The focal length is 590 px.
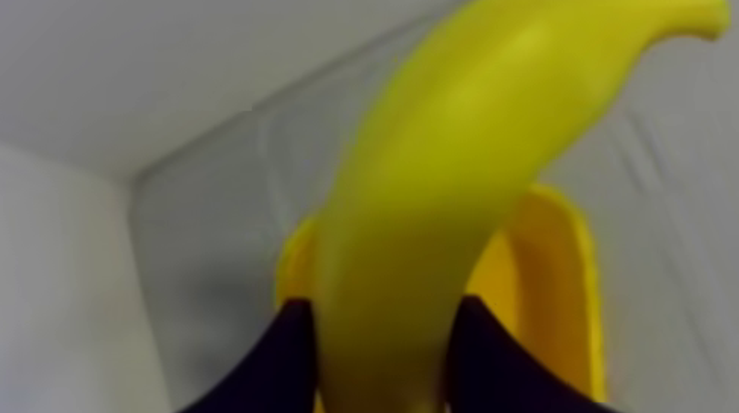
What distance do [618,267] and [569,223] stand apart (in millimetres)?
119

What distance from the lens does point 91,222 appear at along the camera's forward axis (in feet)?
1.746

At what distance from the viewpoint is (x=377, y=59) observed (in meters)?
0.491

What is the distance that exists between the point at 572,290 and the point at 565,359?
0.049 m

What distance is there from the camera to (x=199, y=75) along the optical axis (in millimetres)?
471

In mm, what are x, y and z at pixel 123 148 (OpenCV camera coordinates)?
(-235, -56, 525)

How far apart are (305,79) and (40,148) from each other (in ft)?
0.842

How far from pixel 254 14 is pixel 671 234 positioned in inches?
13.84

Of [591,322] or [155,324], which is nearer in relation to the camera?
[591,322]

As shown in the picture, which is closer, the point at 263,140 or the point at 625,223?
the point at 625,223

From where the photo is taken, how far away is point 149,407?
48.4cm

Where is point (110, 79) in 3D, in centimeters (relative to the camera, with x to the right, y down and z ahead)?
(-21.2, -10.4, 43.9)

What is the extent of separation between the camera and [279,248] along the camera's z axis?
0.489 m

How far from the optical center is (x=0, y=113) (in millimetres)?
418

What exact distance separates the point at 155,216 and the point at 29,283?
0.487ft

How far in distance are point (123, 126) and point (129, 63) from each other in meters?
0.086

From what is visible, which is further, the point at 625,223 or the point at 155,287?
the point at 155,287

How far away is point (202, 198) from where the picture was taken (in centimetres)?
53.2

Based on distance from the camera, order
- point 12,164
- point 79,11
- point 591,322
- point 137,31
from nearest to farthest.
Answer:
point 591,322, point 79,11, point 137,31, point 12,164

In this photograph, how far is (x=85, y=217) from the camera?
0.527m

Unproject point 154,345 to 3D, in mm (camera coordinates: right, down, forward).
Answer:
(-203, 130, 515)

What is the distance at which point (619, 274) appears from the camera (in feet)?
1.268

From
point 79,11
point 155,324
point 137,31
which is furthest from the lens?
point 155,324
